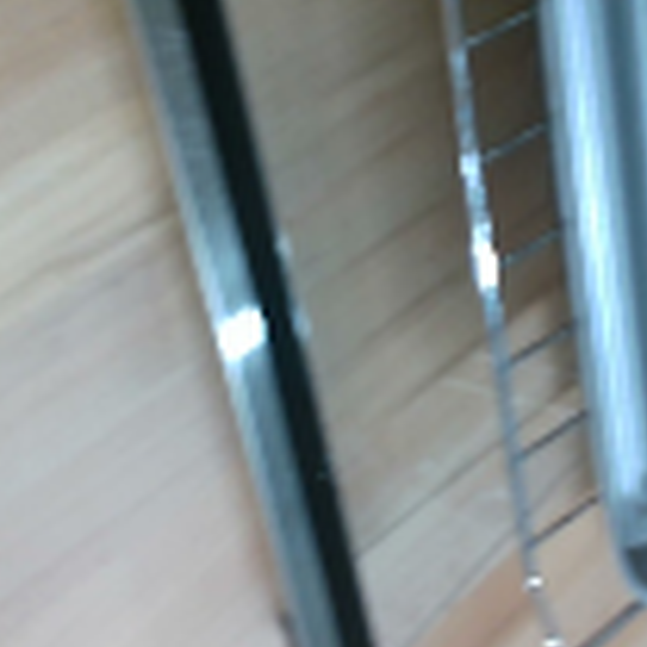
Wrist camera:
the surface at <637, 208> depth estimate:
0.331 metres
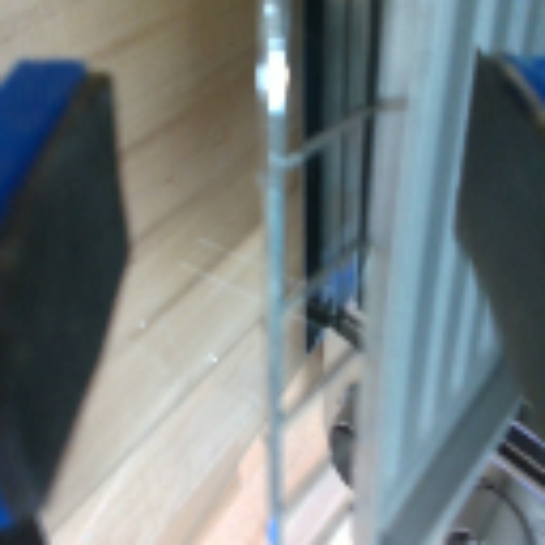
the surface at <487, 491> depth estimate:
0.240 metres
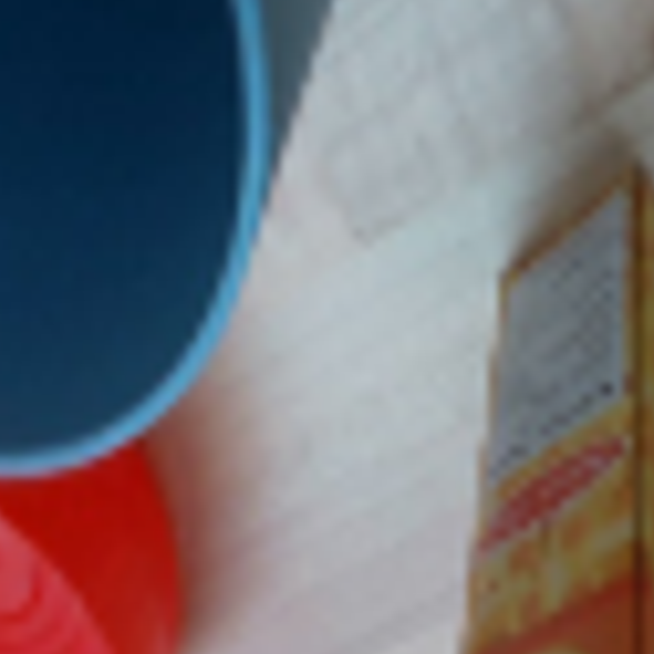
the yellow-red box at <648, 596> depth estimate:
0.174 metres
